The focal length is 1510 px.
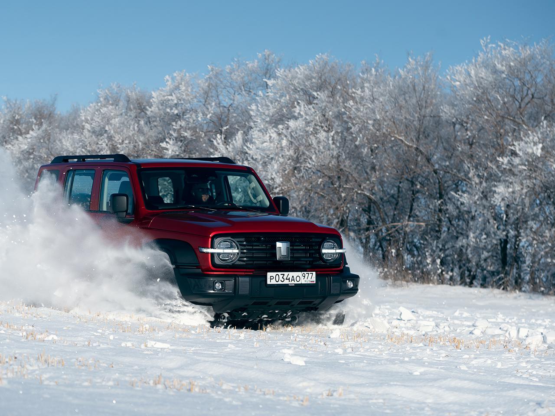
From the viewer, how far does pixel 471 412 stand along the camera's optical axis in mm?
9379

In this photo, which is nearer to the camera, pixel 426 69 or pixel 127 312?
pixel 127 312

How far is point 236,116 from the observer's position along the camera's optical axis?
222 feet

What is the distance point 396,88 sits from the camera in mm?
46383

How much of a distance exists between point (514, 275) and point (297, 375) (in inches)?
1136

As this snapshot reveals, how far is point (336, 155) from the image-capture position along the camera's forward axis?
45627 millimetres

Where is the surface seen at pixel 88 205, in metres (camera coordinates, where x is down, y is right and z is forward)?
(-0.03, -2.29, 18.38)

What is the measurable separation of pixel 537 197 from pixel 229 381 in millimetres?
26454

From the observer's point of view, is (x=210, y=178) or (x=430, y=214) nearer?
(x=210, y=178)

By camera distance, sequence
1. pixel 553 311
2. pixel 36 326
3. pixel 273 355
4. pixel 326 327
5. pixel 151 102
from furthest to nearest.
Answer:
pixel 151 102 > pixel 553 311 > pixel 326 327 > pixel 36 326 > pixel 273 355

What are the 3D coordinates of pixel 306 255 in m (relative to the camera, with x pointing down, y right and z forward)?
(0.52, 0.32, 16.35)

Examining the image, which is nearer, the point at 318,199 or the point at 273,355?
the point at 273,355

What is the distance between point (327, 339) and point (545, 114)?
2550 cm

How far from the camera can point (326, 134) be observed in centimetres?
4696

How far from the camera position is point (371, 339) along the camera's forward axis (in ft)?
52.0

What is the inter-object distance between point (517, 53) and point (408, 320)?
22089mm

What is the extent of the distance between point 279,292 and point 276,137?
111 feet

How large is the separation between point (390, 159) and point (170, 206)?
2724cm

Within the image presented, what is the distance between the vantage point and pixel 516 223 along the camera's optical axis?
1509 inches

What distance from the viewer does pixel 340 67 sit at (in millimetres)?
54129

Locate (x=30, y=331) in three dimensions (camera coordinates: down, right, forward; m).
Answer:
(1.13, -2.27, 13.93)

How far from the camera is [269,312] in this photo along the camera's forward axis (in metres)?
16.4

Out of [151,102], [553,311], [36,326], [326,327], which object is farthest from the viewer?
[151,102]
